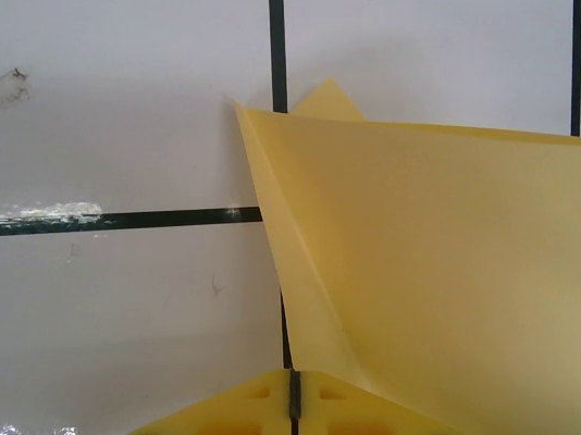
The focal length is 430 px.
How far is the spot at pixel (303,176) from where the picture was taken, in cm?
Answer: That's 10.9 cm.
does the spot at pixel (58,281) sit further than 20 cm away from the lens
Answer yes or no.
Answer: no
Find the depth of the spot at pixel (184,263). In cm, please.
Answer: Roughly 10.9 cm from the viewpoint.
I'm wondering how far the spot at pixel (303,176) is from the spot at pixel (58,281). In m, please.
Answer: Best guess: 0.064 m.
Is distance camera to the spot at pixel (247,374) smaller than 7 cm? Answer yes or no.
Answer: no
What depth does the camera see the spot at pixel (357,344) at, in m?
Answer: I'd estimate 0.119 m.
